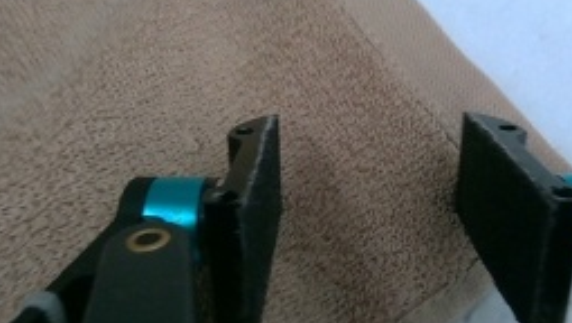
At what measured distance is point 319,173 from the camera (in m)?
0.116

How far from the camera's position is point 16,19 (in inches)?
6.09

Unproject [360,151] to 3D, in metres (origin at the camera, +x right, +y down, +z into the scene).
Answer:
(0.018, -0.003, 0.119)

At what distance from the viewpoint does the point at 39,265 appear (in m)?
0.107

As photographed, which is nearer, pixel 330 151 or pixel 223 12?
pixel 330 151

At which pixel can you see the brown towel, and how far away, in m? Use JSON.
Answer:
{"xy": [48, 37], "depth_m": 0.149}

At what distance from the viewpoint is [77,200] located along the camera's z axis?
0.381ft

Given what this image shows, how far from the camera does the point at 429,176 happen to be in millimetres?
113

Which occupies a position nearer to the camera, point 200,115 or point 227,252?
point 227,252

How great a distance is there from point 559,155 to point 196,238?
0.302ft

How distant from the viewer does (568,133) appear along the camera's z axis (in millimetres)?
125

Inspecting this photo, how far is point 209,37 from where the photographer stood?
5.68 inches

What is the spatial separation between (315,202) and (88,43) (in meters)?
0.085

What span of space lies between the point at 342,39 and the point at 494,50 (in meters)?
0.045

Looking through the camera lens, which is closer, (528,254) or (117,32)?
(528,254)

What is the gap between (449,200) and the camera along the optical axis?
4.34 inches

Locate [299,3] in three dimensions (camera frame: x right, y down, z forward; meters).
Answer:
(0.004, -0.049, 0.148)

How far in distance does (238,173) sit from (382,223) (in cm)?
4.1
